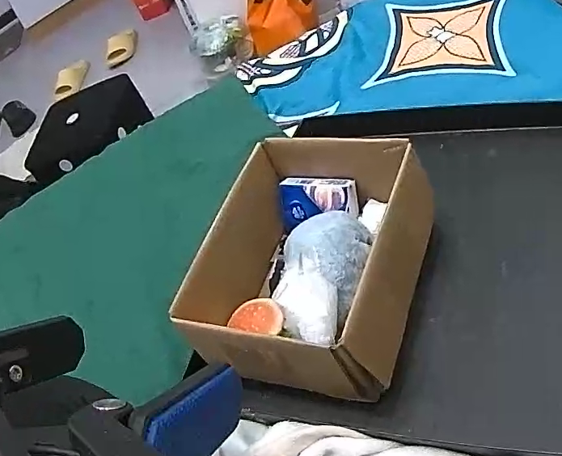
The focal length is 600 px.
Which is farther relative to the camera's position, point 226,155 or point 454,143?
point 226,155

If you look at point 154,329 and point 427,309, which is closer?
point 427,309

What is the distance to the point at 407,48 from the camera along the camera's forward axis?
2.443 feet

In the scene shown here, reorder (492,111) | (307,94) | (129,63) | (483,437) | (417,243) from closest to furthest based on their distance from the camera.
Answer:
1. (483,437)
2. (417,243)
3. (492,111)
4. (307,94)
5. (129,63)

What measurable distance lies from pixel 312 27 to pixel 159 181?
38.00 inches

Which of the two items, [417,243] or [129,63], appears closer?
[417,243]

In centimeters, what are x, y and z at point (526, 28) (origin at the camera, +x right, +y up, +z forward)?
(29.4, 25.0, 67.4)

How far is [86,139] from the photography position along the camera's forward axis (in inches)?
55.05

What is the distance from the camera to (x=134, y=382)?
0.581 meters

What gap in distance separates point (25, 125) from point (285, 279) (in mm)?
1955

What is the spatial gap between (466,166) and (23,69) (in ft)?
8.256

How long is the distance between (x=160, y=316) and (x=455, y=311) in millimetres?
308

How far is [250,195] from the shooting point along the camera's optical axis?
0.550m

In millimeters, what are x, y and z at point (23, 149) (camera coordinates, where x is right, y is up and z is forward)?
(-888, 255, 1913)

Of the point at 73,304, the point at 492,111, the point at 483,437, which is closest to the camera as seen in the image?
the point at 483,437

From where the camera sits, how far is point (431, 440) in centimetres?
39.6

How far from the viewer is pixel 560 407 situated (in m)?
0.389

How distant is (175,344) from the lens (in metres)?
0.589

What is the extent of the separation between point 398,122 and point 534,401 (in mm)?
339

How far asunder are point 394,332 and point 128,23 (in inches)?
87.59

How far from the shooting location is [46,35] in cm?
272.2

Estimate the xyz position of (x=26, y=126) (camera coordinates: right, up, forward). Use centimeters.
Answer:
(-97.5, 36.4, 210.9)

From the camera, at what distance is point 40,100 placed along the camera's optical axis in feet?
7.354
